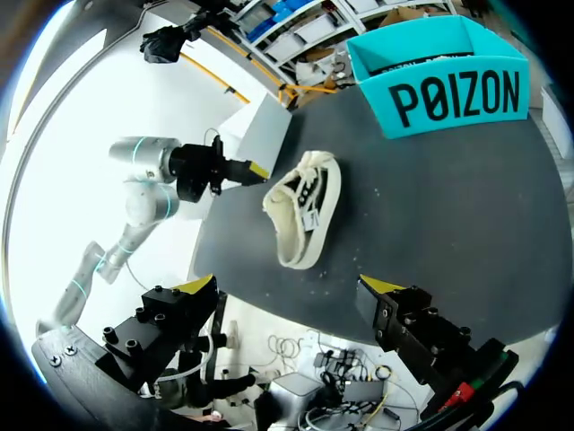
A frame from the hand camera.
Checking: how far is the shoe at (305,220) from my camera right now, in centimetres? Just the number.
Answer:
33.8
Checking: how far is the spot at pixel (216,125) from my camera right now, in centimetres? Just the number.
Answer:
170.4
Checking: how far is the spot at pixel (234,152) from my camera right now, in centimetres? Just the number.
Answer:
84.8
Checking: how far is the spot at pixel (379,361) from my camera right now, in centimetres? Just the number.
Answer:
61.7
